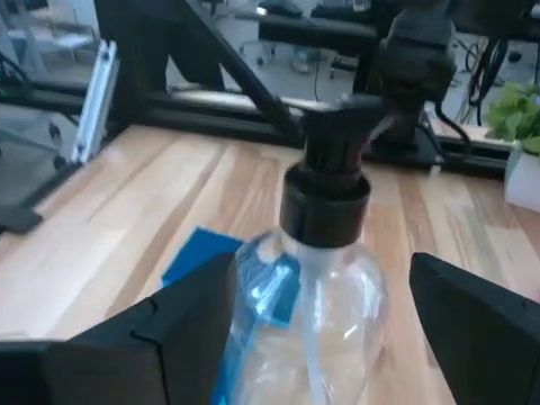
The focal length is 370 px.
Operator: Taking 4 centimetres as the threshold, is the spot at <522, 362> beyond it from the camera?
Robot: yes
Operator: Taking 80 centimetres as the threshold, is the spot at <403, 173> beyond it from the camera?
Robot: no
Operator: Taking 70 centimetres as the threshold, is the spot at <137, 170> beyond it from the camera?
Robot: no
